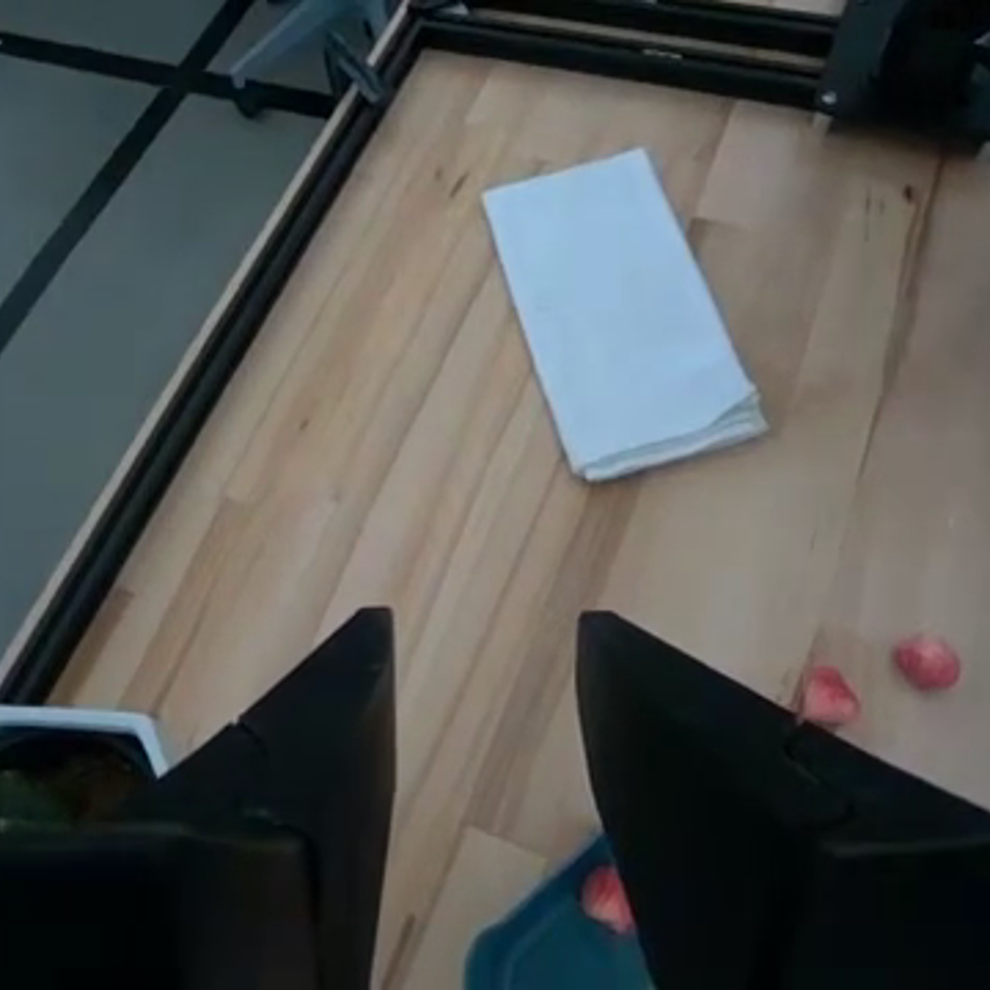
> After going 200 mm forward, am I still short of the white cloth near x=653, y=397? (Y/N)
Y.
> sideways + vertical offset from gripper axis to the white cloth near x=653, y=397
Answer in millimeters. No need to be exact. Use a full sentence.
The alignment correction needed for the white cloth near x=653, y=397 in the gripper frame is 136 mm to the right and 66 mm down.
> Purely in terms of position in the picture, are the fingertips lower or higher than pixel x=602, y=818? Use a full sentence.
In the picture, the fingertips appear higher than pixel x=602, y=818.
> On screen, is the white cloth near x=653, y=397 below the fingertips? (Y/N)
N.
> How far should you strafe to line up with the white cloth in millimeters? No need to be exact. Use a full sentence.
The lateral offset of the white cloth from the gripper fingertips is 136 mm to the right.
